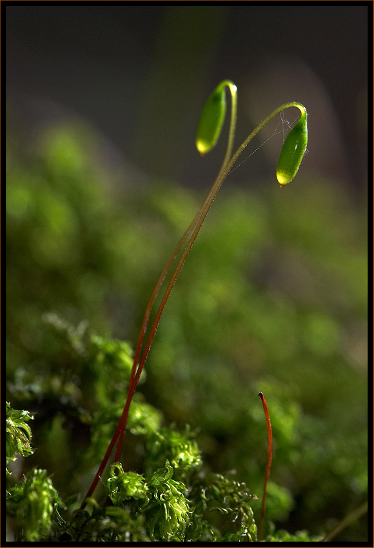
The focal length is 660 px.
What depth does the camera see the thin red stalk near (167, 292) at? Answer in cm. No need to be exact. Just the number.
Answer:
3
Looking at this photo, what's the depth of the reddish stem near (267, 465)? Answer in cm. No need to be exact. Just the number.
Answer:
3
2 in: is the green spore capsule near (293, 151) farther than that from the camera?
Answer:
Nope.
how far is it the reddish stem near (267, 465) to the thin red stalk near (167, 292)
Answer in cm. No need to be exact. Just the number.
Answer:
1
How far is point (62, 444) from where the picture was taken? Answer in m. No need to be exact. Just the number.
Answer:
0.03
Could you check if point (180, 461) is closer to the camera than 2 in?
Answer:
Yep.
